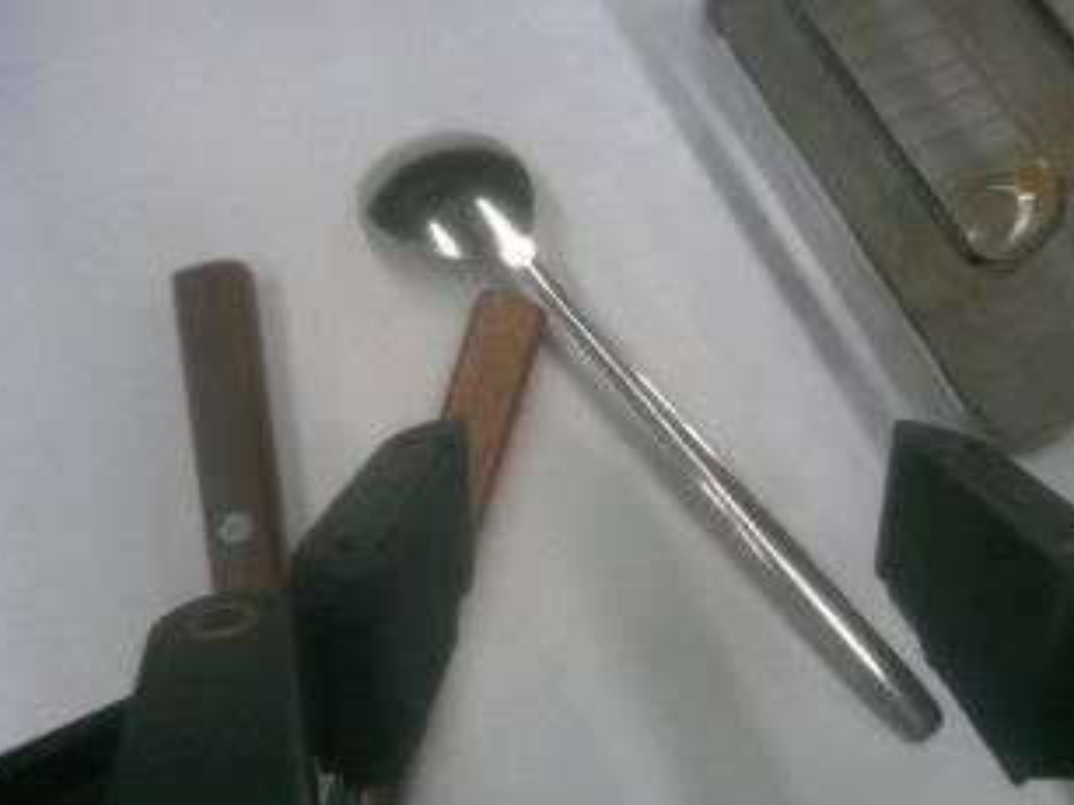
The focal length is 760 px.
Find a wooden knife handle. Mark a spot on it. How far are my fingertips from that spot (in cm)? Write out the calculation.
Where the fingertips would meet: pixel (668, 465), depth ≈ 11.2 cm
Wooden knife handle: pixel (225, 383), depth ≈ 16.0 cm
Ahead = object depth - fingertip depth = 16.0 - 11.2 = 4.8 cm
Right of the fingertips ≈ -8.9 cm
Down from the fingertips ≈ -1.4 cm
Total distance = √(ahead² + right² + down²) = √(4.8² + (-8.9)² + (-1.4)²) = 10.2 cm
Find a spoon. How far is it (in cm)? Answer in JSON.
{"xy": [456, 201], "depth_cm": 17.8}
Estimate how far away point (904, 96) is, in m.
0.205
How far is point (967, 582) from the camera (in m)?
0.082
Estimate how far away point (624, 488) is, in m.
0.168
